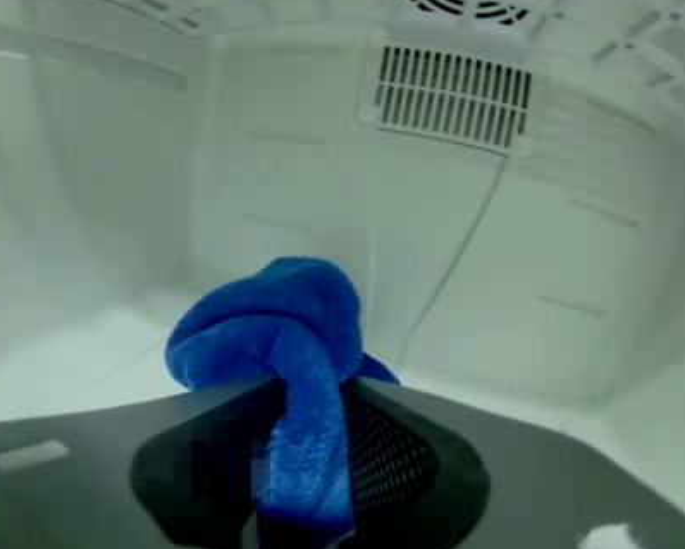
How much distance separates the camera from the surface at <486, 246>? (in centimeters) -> Roughly 14.8 centimeters
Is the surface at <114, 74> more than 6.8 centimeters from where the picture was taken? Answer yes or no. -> Yes
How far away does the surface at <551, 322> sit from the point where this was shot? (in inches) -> Roughly 5.8 inches
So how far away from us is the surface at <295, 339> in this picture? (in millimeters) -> Roughly 105 millimeters
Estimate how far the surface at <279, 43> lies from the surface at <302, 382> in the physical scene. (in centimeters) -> Roughly 20.4 centimeters
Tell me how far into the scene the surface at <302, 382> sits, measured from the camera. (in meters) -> Roughly 0.101 meters
